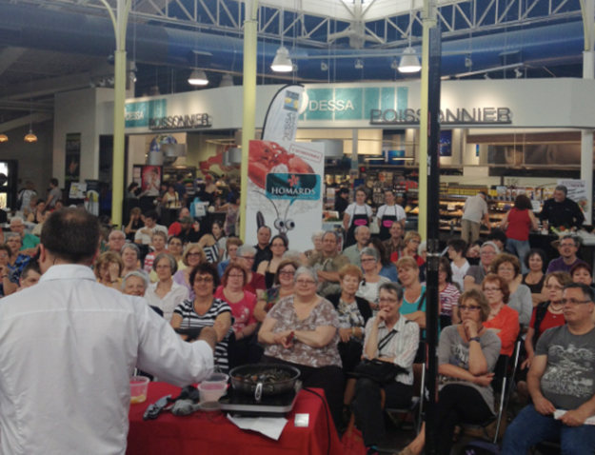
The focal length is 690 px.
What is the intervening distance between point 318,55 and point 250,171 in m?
8.93

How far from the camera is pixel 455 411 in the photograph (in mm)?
4145

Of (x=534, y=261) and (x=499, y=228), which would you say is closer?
(x=534, y=261)

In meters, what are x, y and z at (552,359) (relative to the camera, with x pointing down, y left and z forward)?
(0.75, -1.46, 3.96)

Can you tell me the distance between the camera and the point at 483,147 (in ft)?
50.8

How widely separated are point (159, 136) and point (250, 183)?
36.9ft

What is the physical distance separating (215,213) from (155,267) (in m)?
8.68

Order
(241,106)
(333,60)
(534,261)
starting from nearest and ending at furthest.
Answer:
1. (534,261)
2. (241,106)
3. (333,60)

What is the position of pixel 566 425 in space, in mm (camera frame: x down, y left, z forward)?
(1064, -1445, 3717)

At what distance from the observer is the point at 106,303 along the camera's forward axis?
2.11 metres

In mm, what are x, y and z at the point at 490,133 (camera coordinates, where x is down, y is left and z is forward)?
(-2046, -4217, 15125)

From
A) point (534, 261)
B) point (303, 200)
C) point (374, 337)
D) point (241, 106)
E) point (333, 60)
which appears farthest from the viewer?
point (333, 60)

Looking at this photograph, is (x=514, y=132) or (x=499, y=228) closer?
(x=499, y=228)

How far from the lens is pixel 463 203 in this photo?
47.5ft

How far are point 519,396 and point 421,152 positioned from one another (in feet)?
20.8

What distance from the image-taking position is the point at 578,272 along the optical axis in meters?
5.56

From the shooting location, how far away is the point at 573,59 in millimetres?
13961

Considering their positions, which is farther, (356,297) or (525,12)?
(525,12)

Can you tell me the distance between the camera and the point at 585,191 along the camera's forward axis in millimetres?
11938

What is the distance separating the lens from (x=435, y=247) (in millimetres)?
2518

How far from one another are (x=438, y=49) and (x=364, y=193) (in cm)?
765

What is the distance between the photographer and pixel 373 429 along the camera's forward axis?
164 inches

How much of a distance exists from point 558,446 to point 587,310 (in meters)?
0.78
